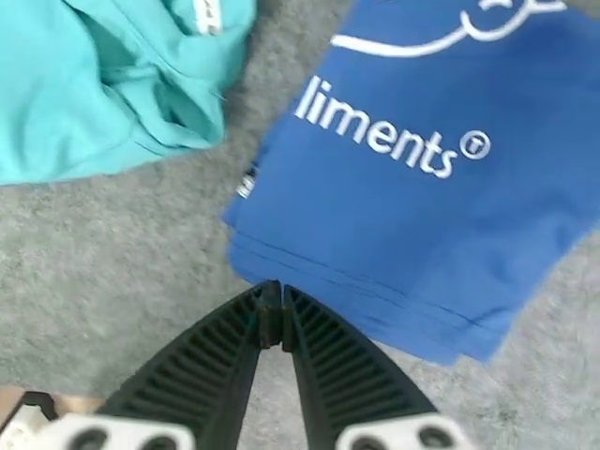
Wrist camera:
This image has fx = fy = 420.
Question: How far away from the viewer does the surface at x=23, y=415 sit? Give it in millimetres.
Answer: 251 millimetres.

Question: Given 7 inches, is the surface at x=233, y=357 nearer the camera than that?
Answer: Yep.

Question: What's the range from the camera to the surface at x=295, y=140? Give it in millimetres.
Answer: 186 millimetres.

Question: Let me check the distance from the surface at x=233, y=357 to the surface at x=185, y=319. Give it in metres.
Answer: 0.163 metres.

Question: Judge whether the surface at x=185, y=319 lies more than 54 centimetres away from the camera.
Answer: Nope.

